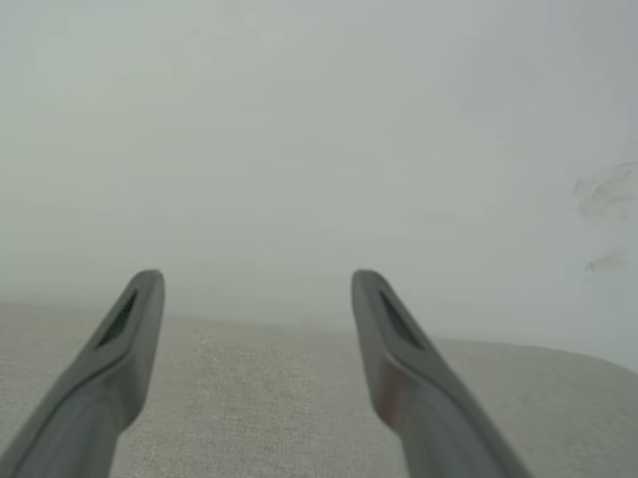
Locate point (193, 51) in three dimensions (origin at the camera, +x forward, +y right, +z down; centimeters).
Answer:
(52.2, -14.1, -21.0)

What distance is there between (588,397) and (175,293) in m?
0.473

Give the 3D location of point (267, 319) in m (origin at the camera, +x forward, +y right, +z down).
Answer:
(0.647, -0.071, 0.110)

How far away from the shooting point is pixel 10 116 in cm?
54.1

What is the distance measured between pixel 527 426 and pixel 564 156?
1.096 feet

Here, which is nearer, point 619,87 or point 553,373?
point 553,373

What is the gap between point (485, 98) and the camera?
0.550 metres

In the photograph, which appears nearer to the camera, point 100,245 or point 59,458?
point 59,458

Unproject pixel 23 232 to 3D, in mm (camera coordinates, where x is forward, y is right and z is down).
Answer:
(596, -400, -10)

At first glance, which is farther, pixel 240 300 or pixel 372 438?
pixel 240 300

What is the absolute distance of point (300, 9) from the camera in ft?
1.678

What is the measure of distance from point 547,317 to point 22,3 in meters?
0.740

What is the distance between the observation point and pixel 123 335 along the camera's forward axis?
83mm

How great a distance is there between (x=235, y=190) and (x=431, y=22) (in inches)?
11.02

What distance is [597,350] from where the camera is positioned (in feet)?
2.203

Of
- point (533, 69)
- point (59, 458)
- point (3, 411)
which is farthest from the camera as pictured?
point (533, 69)

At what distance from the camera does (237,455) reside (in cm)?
29.9

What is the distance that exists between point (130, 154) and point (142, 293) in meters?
0.520

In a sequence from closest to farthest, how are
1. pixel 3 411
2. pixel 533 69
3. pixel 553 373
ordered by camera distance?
pixel 3 411
pixel 553 373
pixel 533 69

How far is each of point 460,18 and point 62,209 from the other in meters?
0.518

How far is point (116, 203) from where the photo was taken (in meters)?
0.584

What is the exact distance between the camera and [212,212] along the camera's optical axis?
590mm

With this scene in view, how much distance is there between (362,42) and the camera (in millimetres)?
526
